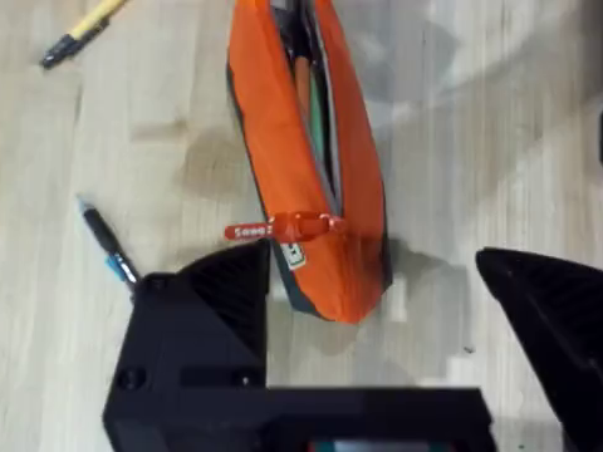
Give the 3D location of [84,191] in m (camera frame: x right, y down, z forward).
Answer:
(-0.172, -0.027, 0.352)

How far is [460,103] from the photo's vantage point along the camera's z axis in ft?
1.213

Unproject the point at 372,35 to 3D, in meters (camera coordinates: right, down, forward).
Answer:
(0.057, -0.154, 0.376)

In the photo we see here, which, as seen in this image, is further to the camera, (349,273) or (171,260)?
(171,260)

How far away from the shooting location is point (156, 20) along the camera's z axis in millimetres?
373

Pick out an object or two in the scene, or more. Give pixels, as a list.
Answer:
- red pull tag [256,231]

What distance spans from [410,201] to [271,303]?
13.1cm

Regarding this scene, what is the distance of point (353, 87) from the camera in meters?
0.296

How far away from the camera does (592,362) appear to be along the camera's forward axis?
0.497ft

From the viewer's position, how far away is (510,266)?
0.191 metres

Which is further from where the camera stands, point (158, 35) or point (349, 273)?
point (158, 35)

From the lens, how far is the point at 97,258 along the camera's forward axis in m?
0.345

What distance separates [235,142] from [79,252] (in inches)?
5.87

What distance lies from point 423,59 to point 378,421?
0.334 meters

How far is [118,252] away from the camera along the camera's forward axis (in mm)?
340

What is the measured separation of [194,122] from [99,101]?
3.14 inches

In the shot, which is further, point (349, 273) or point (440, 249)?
point (440, 249)

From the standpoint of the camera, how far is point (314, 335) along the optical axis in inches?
13.41
